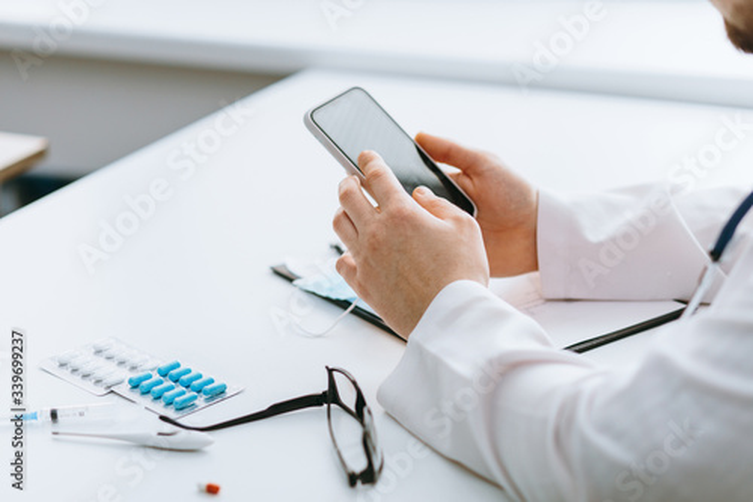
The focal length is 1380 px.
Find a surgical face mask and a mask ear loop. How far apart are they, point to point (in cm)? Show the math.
Surgical face mask: at (327, 284), depth ≈ 115.5 cm
Mask ear loop: at (318, 332), depth ≈ 108.6 cm
Offset across the image ≈ 3.7 cm
Depth offset = 115.5 - 108.6 = 6.9 cm
Total distance = √(offset across the image² + depth offset²) = √(3.7² + 6.9²) = 7.8 cm
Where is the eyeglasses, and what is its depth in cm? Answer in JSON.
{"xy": [339, 422], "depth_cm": 96.7}
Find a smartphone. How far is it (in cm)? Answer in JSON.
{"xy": [381, 137], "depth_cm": 114.7}
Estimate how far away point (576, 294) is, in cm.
113.3
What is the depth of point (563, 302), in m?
1.135
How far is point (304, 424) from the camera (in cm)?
96.6
